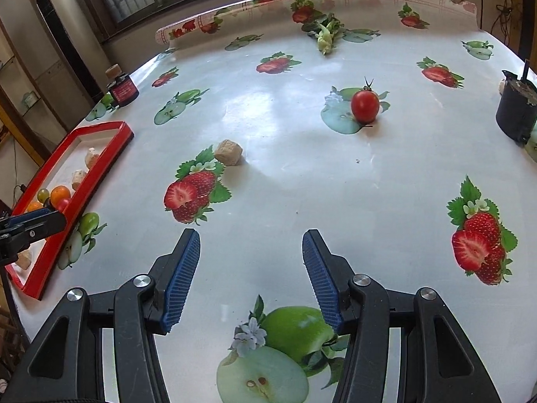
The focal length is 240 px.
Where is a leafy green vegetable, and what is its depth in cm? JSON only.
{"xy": [323, 34], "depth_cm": 35.0}
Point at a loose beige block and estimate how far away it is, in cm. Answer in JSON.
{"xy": [229, 151], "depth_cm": 22.4}
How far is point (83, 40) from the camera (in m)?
1.397
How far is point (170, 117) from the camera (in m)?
0.352
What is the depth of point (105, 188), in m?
0.287
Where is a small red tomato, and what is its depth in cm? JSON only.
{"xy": [364, 105], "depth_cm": 21.3}
